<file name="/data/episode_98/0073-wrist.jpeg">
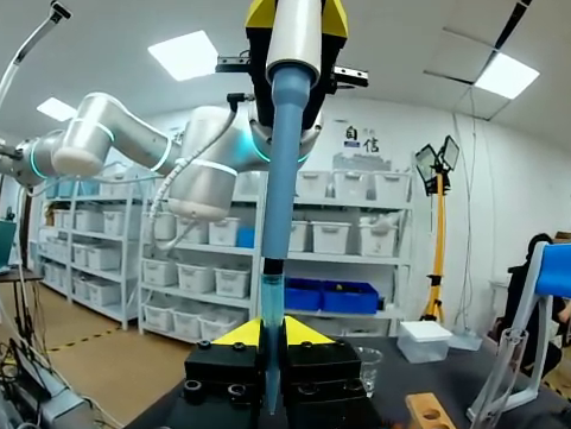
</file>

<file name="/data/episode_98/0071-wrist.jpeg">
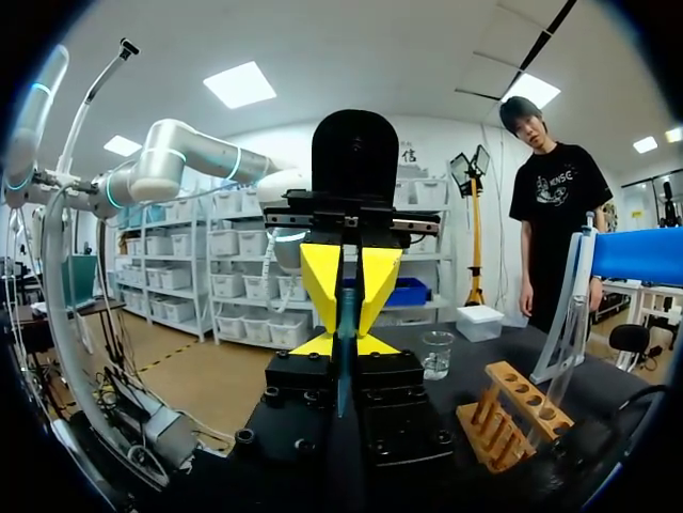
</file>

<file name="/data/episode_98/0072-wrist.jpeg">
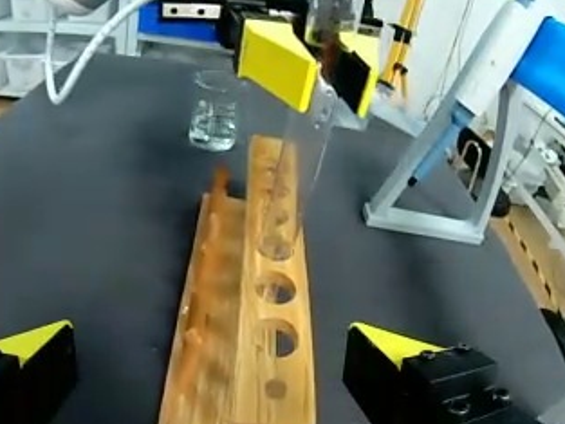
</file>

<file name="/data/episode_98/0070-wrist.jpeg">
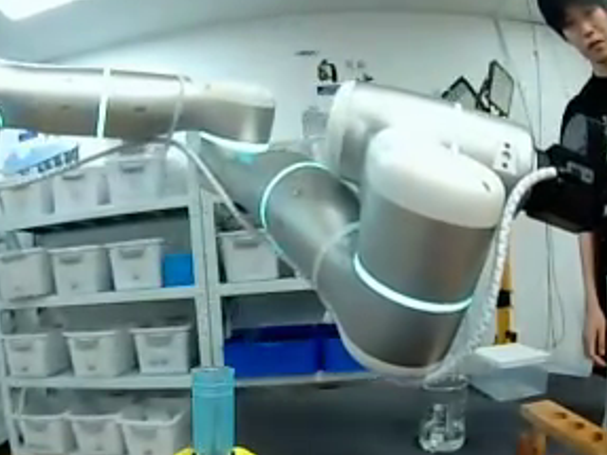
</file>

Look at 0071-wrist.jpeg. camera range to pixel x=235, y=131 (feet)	8.3
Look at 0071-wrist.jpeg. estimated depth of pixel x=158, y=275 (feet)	6.9
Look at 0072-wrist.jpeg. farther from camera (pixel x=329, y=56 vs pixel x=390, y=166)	pixel x=390, y=166
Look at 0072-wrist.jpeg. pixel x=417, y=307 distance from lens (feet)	1.1
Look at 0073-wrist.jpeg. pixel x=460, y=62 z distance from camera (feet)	5.0
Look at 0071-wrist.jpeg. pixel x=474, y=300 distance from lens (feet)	5.4
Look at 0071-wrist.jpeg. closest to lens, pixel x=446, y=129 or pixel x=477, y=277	pixel x=477, y=277
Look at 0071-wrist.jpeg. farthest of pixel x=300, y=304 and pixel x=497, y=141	pixel x=497, y=141
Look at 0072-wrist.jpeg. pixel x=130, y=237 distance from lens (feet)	1.0
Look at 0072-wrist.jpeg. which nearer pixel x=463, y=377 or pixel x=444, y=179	pixel x=463, y=377
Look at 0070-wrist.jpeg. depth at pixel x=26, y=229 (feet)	7.0
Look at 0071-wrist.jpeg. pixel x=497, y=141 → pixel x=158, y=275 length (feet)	15.4
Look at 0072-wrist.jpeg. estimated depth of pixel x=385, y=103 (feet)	2.0
